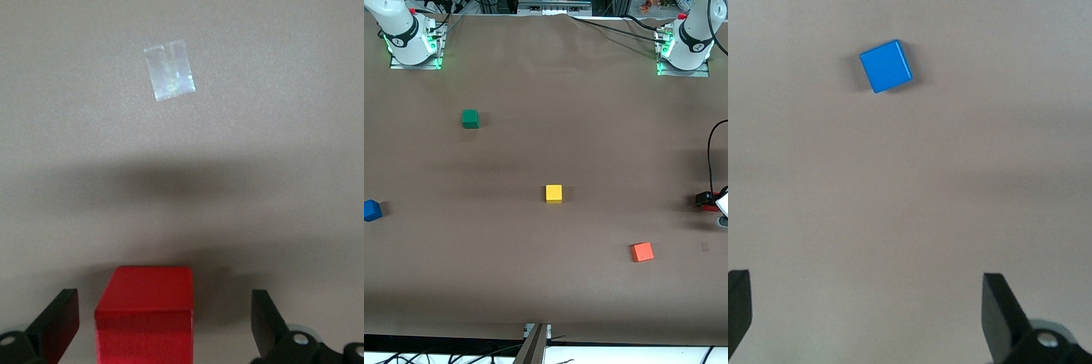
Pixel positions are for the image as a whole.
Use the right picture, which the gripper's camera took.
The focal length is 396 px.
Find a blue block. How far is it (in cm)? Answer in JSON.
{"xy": [886, 65], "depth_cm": 46.5}
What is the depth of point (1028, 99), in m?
0.522
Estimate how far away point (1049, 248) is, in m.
0.582
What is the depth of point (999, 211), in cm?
56.6
